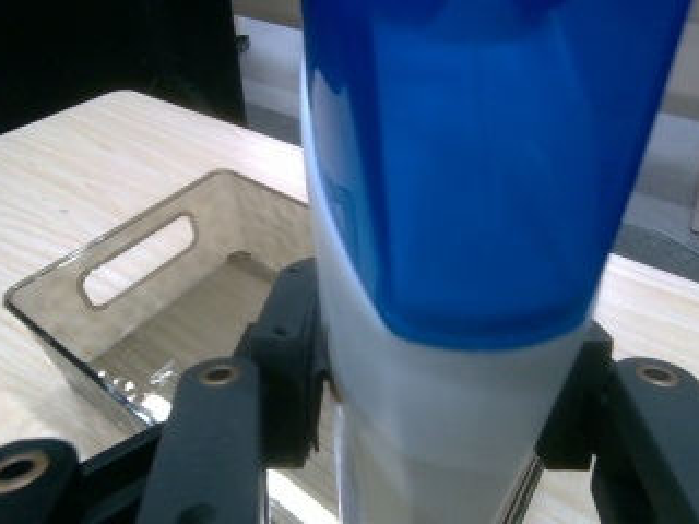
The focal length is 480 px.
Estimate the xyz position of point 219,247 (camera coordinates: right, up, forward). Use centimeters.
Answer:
(-9.7, 1.1, 35.9)

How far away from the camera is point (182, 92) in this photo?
58.00 inches

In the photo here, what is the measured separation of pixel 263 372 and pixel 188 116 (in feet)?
1.80

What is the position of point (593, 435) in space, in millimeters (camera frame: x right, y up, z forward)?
(40, -29, 77)

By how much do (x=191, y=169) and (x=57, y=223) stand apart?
0.418 feet

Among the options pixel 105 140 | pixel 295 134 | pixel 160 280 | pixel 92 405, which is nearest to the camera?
pixel 92 405

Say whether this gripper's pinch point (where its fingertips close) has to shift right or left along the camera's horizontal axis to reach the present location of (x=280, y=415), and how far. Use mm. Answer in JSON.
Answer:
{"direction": "left", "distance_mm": 23}

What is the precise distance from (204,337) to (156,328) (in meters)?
0.04

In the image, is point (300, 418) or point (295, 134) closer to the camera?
point (300, 418)

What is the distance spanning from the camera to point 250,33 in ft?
9.01

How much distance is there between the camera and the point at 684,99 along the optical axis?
1.31m

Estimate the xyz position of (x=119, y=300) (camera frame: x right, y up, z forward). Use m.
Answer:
(-0.147, -0.024, 0.305)

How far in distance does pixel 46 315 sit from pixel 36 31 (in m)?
1.16

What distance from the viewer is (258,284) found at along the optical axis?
35.6cm

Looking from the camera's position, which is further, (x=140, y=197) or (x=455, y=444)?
(x=140, y=197)

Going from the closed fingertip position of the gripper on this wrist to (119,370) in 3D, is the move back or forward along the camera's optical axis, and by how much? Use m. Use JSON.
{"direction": "forward", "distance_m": 0.190}

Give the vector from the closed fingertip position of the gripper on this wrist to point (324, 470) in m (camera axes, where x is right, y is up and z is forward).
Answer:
(-0.026, -0.104, 0.143)

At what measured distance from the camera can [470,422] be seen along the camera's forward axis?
68 mm

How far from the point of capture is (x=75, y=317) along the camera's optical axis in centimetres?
28.4

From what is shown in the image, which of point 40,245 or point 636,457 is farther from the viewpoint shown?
point 40,245

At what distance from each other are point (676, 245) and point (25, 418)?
1.71m

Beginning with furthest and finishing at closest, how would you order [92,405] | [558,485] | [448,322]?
[92,405]
[558,485]
[448,322]

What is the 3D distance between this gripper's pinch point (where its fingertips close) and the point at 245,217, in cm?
25.8

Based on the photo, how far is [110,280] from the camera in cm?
36.1

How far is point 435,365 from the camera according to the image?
62 millimetres

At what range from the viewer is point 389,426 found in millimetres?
71

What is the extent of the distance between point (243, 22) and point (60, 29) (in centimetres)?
190.7
